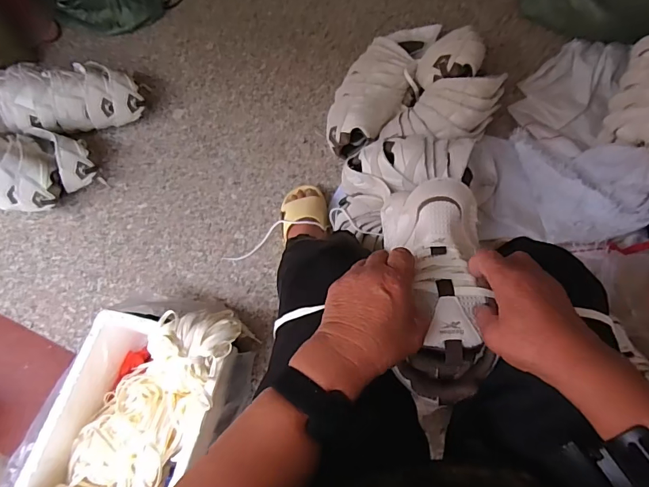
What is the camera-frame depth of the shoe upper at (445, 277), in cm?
44.1
